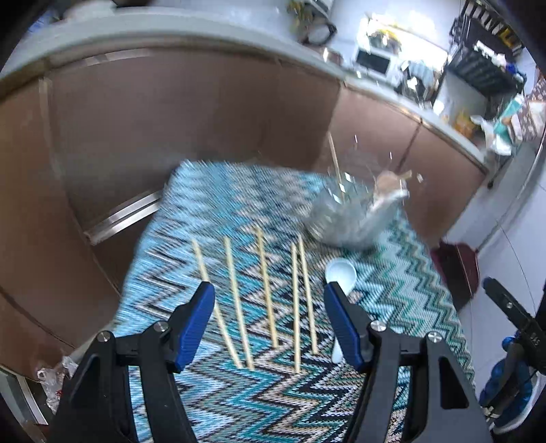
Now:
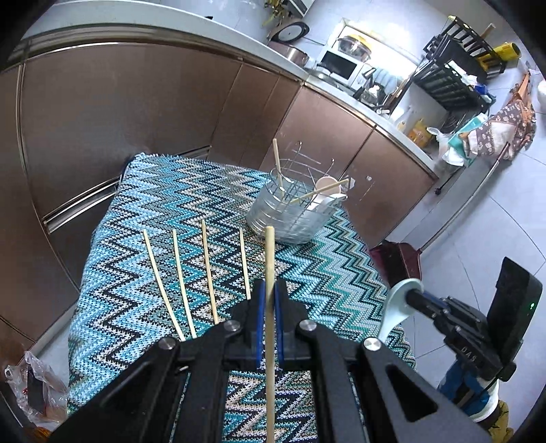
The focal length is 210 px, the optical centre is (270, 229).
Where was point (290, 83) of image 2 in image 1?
[331, 84]
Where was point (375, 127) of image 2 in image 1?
[421, 122]
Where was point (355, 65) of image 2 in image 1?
[389, 60]
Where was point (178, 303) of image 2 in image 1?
[231, 317]
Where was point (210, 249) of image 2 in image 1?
[267, 258]
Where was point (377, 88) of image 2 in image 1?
[415, 82]
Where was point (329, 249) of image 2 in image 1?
[392, 254]
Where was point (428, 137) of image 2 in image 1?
[473, 128]
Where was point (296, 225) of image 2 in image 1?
[358, 228]
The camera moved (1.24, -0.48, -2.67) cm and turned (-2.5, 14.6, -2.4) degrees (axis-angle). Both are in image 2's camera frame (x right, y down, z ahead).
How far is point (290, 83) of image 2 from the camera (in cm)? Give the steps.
Match in image 1: (331, 84)
Lens distortion: too large to triangulate
Depth by eye: about 82.1 cm
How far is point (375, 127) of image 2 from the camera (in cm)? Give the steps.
Match in image 1: (421, 122)
Lens distortion: too large to triangulate
Depth by eye: about 89.0 cm
